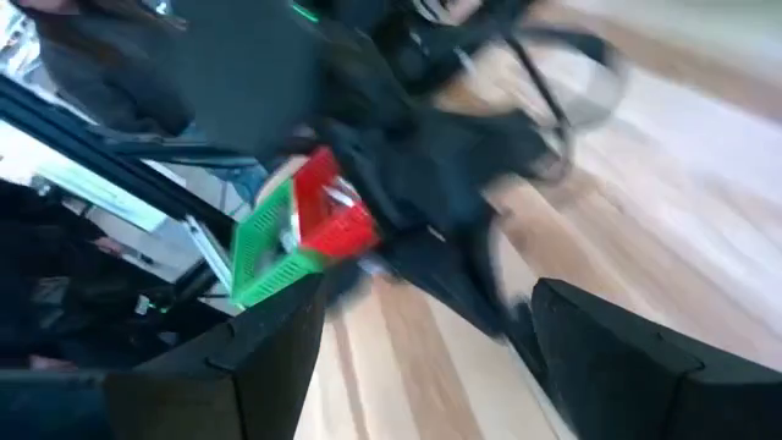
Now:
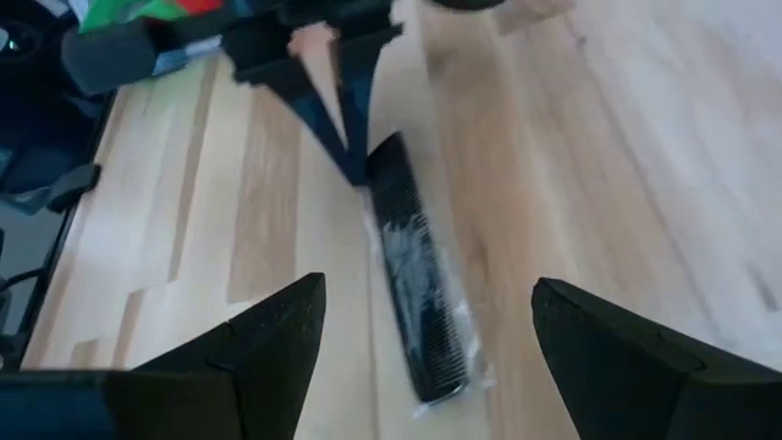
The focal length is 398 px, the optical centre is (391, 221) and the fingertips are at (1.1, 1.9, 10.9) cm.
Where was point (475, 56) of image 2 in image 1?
[548, 231]
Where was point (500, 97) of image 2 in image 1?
[580, 256]
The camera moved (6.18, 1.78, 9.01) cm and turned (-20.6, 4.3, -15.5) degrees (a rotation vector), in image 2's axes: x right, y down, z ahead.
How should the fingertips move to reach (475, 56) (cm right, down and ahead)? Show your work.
Same point in image 1: (548, 231)
Lens distortion: small
Corrected for the turn = (548, 231) rotated by (20.6, -4.3, 15.5) degrees = (531, 126)
Parallax in y = 126 - 56 = 70 px
Pixels from centre = 126 - 221 = -95 px
Depth = (focal length · move down - pixels from centre · move ahead) / parallax = (398 · 1.78 - (-95) · 9.01) / 70 = (708.44 - (-855.95)) / 70 = 1564.39 / 70 = 22.3 cm
Right of the camera = (x - centre x) · depth / focal length = (475 - 391) · 22.3 / 398 = 4.7 cm
Down from the camera = (y - centre y) · depth / focal length = (56 - 221) · 22.3 / 398 = -9.2 cm
From the fingertips = (right, down, depth) - fingertips = (4.7, -9.2, 22.3) - (1.1, 1.9, 10.9) = (3.6, -11.1, 11.4) cm
Between the fingers? no
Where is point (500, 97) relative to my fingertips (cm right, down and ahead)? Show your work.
Same point in image 1: (580, 256)
Lens distortion: small
Corrected for the turn = (580, 256) rotated by (20.6, -4.3, 15.5) degrees = (550, 159)
Parallax in y = 159 - 97 = 62 px
Pixels from centre = 159 - 221 = -62 px
Depth = (focal length · move down - pixels from centre · move ahead) / parallax = (398 · 1.78 - (-62) · 9.01) / 62 = (708.44 - (-558.62)) / 62 = 1267.06 / 62 = 20.4 cm
Right of the camera = (x - centre x) · depth / focal length = (500 - 391) · 20.4 / 398 = 5.6 cm
Down from the camera = (y - centre y) · depth / focal length = (97 - 221) · 20.4 / 398 = -6.4 cm
From the fingertips = (right, down, depth) - fingertips = (5.6, -6.4, 20.4) - (1.1, 1.9, 10.9) = (4.5, -8.3, 9.5) cm
Between the fingers? no
